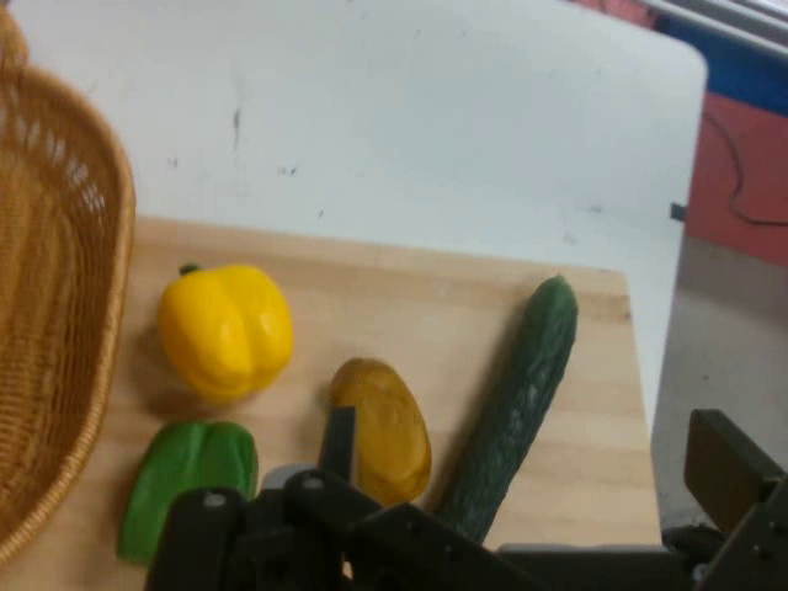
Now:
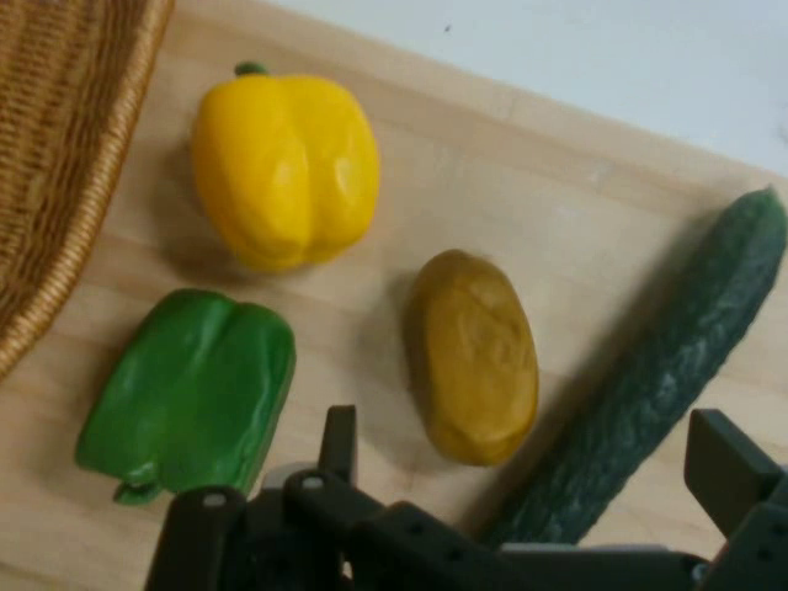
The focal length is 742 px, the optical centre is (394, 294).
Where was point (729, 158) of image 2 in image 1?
[531, 261]
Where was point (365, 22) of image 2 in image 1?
[262, 221]
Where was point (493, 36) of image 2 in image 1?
[352, 212]
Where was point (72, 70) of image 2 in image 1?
[60, 294]
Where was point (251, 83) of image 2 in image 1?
[194, 277]
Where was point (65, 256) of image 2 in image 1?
[92, 412]
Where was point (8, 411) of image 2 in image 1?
[53, 544]
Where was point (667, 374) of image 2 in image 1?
[514, 411]
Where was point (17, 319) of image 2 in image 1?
[67, 459]
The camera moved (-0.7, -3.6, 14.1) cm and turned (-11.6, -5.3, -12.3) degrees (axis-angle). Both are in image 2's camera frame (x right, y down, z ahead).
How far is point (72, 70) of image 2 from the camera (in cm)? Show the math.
Same point in image 1: (60, 294)
Lens distortion: small
Without the rotation = (60, 294) rotated by (11.6, 5.3, 12.3) degrees = (154, 81)
Shift in x = 154 - 72 = 82 px
Pixels from centre = 154 - 394 = -240 px
Depth = (focal length * move right - pixels from centre * move ahead) / shift = (742 * (-0.7) - (-240) * 14.1) / 82 = (-519.4 - (-3384)) / 82 = 2864.6 / 82 = 34.9 cm
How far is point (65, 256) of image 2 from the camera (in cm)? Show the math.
Same point in image 1: (92, 412)
Lens distortion: small
Without the rotation = (92, 412) rotated by (11.6, 5.3, 12.3) degrees = (168, 203)
Shift in x = 168 - 65 = 103 px
Pixels from centre = 168 - 394 = -226 px
Depth = (focal length * move right - pixels from centre * move ahead) / shift = (742 * (-0.7) - (-226) * 14.1) / 103 = (-519.4 - (-3186.6)) / 103 = 2667.2 / 103 = 25.9 cm
